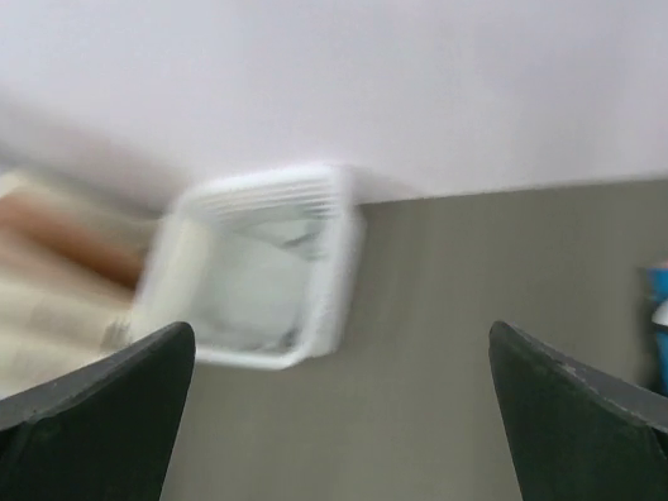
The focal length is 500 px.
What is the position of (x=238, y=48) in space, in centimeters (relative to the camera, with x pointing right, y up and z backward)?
(-8.9, 18.9, -47.3)

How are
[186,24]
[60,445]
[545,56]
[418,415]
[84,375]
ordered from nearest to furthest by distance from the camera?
[60,445]
[84,375]
[545,56]
[186,24]
[418,415]

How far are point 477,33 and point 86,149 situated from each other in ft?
2.00

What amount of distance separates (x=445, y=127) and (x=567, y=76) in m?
0.13

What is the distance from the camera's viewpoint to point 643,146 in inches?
18.37

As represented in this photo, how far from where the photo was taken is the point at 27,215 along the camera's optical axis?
656mm

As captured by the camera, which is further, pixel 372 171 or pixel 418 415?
pixel 372 171

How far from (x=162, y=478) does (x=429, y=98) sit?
42.8 centimetres

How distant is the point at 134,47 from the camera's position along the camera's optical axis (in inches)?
19.86

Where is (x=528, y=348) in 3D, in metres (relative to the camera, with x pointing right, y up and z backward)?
(0.047, -0.024, -0.118)

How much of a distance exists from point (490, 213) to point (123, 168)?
0.56 meters

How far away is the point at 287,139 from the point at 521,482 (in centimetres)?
53.3

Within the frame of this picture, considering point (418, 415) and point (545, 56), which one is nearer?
point (545, 56)

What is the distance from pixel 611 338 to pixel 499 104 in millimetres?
251

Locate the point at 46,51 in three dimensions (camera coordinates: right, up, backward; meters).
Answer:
(-0.309, 0.214, -0.545)

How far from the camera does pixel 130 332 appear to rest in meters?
0.74

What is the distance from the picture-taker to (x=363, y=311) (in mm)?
649

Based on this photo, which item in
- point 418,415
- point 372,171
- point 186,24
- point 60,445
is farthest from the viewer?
point 372,171

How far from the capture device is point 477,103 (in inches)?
18.41

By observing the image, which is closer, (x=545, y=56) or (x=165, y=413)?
(x=165, y=413)

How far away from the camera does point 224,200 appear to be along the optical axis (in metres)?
0.78

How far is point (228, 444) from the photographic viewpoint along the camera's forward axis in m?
0.69

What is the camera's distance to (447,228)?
2.059ft
